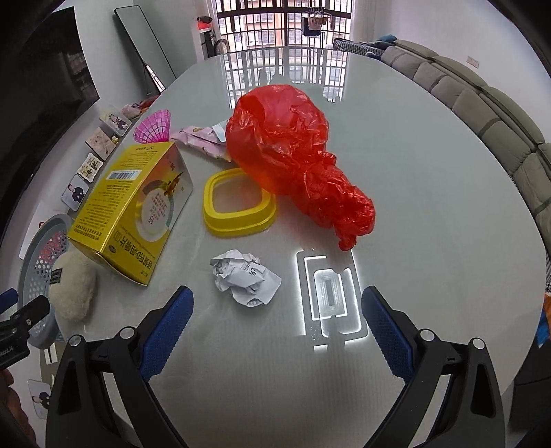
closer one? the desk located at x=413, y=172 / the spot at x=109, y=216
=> The spot at x=109, y=216, I think.
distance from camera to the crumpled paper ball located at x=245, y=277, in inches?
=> It's 5.4 inches away.
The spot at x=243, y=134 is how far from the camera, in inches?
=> Its depth is about 5.6 inches.
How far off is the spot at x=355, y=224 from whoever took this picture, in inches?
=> Roughly 5.5 inches from the viewpoint.
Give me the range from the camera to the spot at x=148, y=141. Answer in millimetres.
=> Depth: 247 millimetres.
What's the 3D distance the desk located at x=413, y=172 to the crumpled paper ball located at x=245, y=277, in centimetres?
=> I get 24.2 centimetres.
